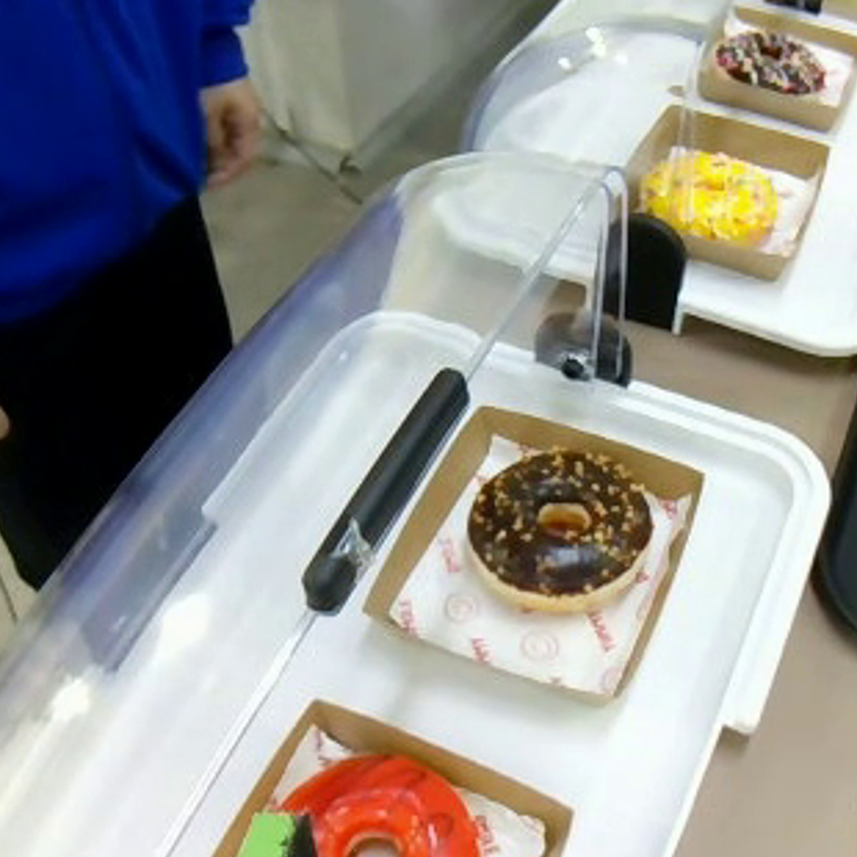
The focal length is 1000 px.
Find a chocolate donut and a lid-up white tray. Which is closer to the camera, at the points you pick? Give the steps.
Chocolate donut: pixel (562, 521), depth ~ 50.8 cm
Lid-up white tray: pixel (827, 305), depth ~ 63.3 cm
Comparison: 50.8 < 63.3
Closer: chocolate donut
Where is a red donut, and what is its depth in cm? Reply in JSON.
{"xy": [371, 797], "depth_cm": 41.1}
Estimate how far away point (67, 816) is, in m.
0.439
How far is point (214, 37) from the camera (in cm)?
76.1
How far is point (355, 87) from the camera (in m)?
1.794
